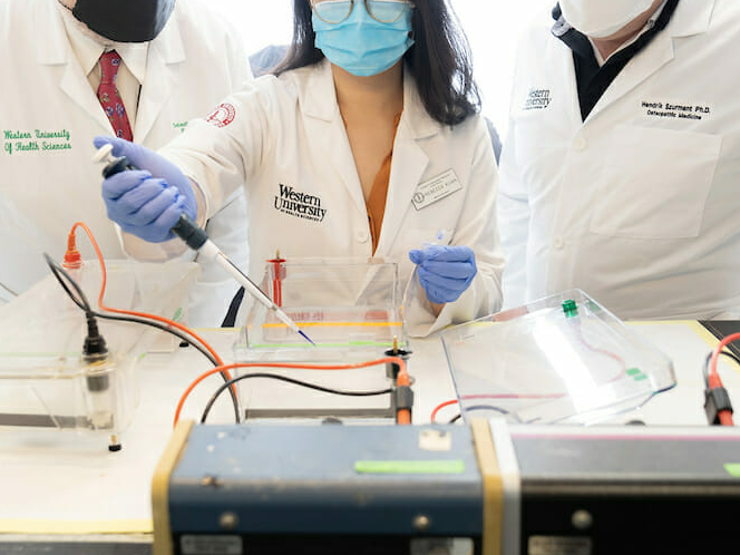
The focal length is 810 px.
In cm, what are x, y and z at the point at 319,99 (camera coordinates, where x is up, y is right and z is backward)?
(35, -10, -160)

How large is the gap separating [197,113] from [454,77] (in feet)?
1.99

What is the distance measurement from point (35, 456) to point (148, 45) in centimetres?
107

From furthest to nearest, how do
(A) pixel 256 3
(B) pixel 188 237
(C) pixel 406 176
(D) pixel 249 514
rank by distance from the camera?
(A) pixel 256 3, (C) pixel 406 176, (B) pixel 188 237, (D) pixel 249 514

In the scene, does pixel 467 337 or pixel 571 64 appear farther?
pixel 571 64

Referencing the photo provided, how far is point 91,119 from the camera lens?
1.72 m

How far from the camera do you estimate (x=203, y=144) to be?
1.50m

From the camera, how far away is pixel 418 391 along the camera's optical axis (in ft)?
3.87

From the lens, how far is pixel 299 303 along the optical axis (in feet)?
4.66

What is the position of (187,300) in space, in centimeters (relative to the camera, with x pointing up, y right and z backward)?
(-5, -37, -163)

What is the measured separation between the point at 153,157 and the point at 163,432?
0.50 m

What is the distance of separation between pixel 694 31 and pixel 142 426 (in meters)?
1.28

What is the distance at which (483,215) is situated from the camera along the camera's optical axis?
1599mm

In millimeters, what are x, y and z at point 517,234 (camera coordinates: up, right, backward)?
(108, 366, -2032)

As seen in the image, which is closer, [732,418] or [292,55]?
[732,418]

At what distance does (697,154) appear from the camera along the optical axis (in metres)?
1.61

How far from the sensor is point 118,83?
5.76 ft

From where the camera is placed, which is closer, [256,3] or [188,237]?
[188,237]

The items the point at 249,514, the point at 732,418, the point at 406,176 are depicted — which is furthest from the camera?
the point at 406,176

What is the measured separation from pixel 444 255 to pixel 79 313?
572 mm

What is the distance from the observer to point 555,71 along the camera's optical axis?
1.77 metres

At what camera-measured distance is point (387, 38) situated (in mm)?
1449

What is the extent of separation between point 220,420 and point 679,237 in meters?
1.04
